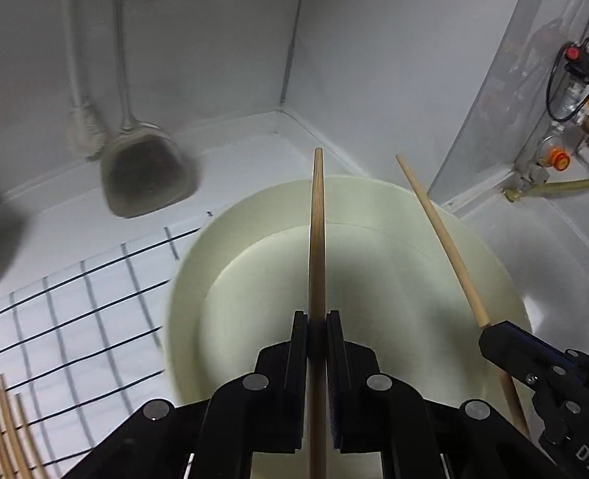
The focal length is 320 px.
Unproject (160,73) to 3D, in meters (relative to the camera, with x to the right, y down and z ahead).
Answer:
(-0.159, -0.192, 0.313)

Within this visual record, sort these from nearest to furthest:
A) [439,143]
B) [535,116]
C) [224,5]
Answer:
1. [439,143]
2. [224,5]
3. [535,116]

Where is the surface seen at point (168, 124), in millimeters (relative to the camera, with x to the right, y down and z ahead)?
(-164, -147, 369)

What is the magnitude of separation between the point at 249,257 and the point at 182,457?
230mm

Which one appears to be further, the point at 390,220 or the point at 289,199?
the point at 390,220

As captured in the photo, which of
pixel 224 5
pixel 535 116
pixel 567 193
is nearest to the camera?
pixel 224 5

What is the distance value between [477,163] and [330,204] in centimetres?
19.5

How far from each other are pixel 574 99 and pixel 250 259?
0.493 metres

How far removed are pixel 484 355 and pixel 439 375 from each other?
0.118m

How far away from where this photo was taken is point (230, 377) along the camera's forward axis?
0.218 m

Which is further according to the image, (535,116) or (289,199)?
(535,116)

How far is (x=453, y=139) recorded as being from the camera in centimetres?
25.4

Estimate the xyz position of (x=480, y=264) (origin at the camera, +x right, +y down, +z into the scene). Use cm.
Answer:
(18.0, 2.5, 27.1)

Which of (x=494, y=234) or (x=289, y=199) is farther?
(x=494, y=234)

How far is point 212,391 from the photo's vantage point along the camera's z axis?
20.8cm

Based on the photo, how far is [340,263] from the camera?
0.298 metres

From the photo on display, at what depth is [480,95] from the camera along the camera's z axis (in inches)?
8.46

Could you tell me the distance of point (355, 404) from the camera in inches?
2.81

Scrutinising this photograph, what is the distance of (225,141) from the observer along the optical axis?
0.431 metres

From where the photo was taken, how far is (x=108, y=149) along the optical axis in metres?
0.275

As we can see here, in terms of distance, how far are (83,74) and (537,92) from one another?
54.3cm

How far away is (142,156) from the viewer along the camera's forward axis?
0.291m

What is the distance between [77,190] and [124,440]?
1.260 feet
